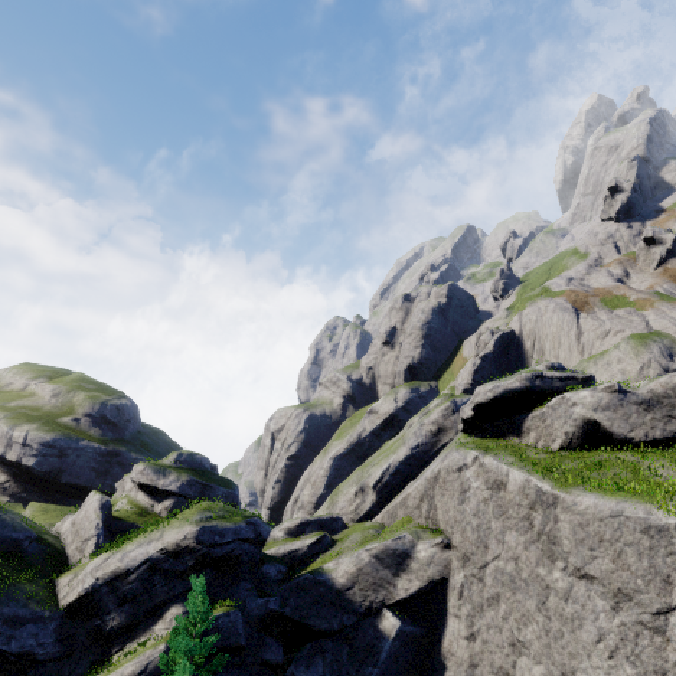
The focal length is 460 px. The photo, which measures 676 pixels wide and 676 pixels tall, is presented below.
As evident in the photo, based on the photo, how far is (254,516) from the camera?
29.6m

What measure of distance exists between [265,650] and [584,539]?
20.4 meters

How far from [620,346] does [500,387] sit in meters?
18.4

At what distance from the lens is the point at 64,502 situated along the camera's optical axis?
5224 cm

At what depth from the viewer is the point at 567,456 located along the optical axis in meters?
27.3

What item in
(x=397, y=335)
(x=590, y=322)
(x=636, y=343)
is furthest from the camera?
(x=397, y=335)

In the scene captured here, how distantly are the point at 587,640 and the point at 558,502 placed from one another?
616 cm

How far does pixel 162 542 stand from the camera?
26.7 metres

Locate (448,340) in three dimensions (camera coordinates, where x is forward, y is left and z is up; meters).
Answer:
(77.28, -19.22, -0.80)

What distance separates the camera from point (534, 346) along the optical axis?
55422mm

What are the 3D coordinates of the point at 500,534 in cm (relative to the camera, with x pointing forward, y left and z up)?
(2550, -963, -1158)

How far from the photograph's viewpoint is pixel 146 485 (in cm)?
3703

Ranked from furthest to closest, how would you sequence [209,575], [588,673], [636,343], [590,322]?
[590,322] > [636,343] > [209,575] > [588,673]

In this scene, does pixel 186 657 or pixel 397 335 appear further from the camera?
pixel 397 335

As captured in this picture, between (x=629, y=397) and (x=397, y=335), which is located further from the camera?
(x=397, y=335)

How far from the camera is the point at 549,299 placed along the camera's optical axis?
2310 inches

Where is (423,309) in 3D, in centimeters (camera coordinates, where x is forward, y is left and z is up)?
(7656, -1454, 448)

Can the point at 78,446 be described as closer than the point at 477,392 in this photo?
No

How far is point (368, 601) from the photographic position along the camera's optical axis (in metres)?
29.2

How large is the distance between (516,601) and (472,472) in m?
7.79

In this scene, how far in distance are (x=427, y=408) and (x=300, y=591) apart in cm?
2522

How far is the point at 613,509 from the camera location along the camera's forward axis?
19418 millimetres

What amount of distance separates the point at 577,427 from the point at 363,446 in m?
39.2
